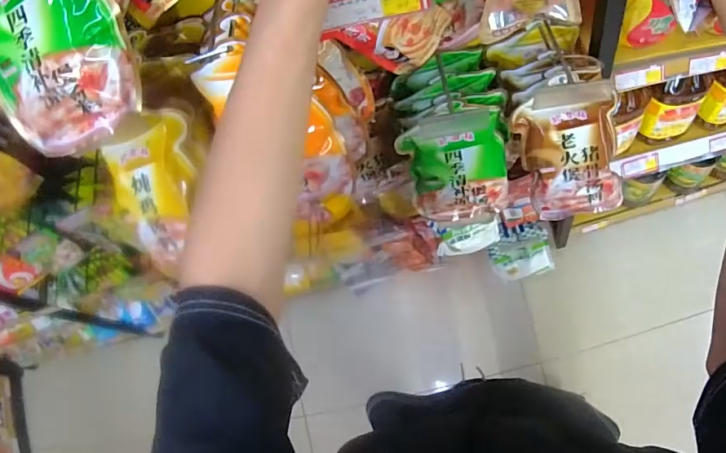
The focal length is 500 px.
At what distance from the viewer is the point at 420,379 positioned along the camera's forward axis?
59.51 inches

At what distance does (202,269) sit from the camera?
317 mm

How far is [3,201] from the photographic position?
787 mm

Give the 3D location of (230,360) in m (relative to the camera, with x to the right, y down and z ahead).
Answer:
(-0.082, 0.080, 0.290)

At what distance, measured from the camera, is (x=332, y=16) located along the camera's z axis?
389mm

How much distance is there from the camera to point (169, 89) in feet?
1.667

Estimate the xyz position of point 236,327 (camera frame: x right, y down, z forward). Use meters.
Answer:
(-0.081, 0.063, 0.307)

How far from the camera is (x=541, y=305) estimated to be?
1423 mm

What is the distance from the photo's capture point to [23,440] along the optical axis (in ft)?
5.951

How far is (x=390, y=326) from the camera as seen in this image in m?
1.597

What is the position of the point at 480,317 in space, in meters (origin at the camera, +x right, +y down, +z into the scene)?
(0.360, 0.279, 1.498)

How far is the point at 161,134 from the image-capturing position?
470mm
